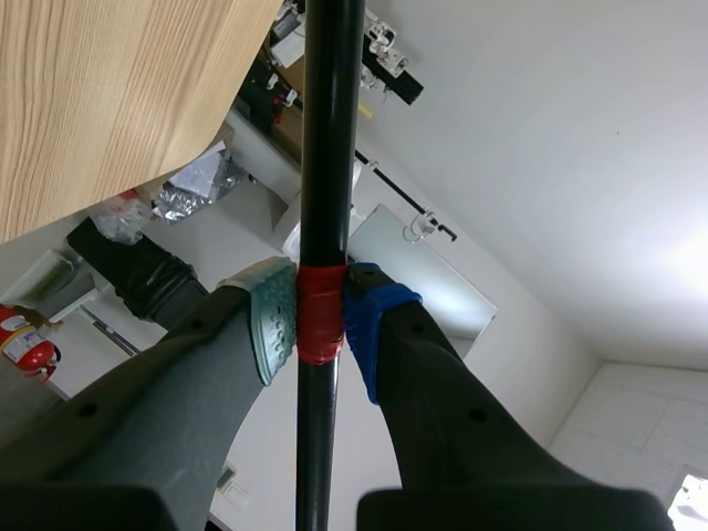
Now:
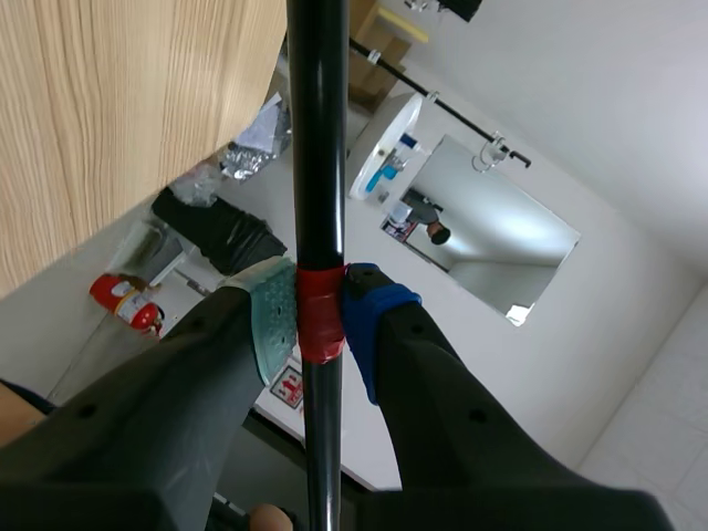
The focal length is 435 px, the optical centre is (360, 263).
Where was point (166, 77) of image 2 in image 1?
[123, 92]
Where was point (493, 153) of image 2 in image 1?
[423, 225]
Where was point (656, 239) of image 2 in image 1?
[562, 320]
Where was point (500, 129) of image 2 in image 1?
[430, 206]
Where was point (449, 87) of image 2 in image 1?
[388, 160]
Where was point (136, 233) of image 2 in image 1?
[43, 263]
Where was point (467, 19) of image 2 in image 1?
[409, 102]
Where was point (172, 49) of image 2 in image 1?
[135, 66]
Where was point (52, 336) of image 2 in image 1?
out of view
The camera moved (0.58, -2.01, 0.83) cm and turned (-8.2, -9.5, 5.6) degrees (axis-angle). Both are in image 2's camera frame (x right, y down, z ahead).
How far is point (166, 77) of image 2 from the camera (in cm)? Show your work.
Match in image 1: (123, 92)
Lens distortion: small
Corrected for the turn = (123, 92) rotated by (8.2, 9.5, -5.6) degrees = (180, 53)
Parallax in y = 53 - 77 = -24 px
Pixels from centre = 53 - 263 = -210 px
Depth = (focal length * move down - pixels from centre * move ahead) / parallax = (435 * (-2.01) - (-210) * 0.83) / (-24) = (-874.35 - (-174.3)) / (-24) = -700.05 / (-24) = 29.2 cm
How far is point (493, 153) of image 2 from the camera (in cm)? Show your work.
Match in image 1: (423, 225)
Lens distortion: small
Corrected for the turn = (423, 225) rotated by (8.2, 9.5, -5.6) degrees = (494, 148)
Parallax in y = 148 - 153 = -5 px, too small to triangulate
Estimated depth ~ 226.6 cm
